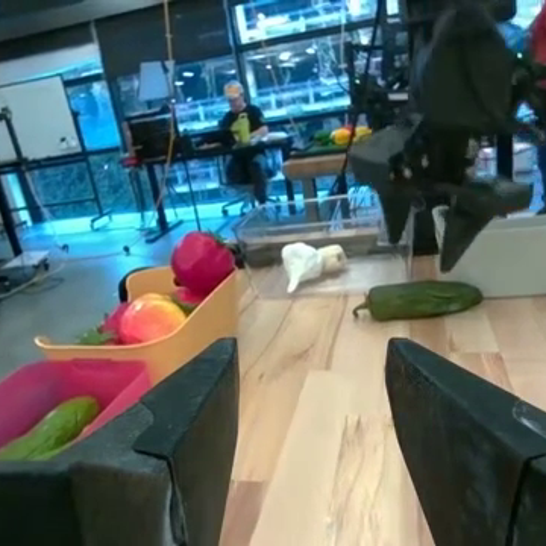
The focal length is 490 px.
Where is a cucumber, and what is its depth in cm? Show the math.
Position in the image: (425, 298)
Edges: (357, 306), (481, 292)
Apparent size = √((481 - 357)² + (306 - 292)²) = 125 px
Actual size ≈ 13.5 cm
Depth = focal length × actual size / apparent size = 490 × 13.5 / 125 = 52.9 cm
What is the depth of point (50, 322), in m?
3.325
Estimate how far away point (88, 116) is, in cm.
433.6
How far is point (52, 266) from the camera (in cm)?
455.0
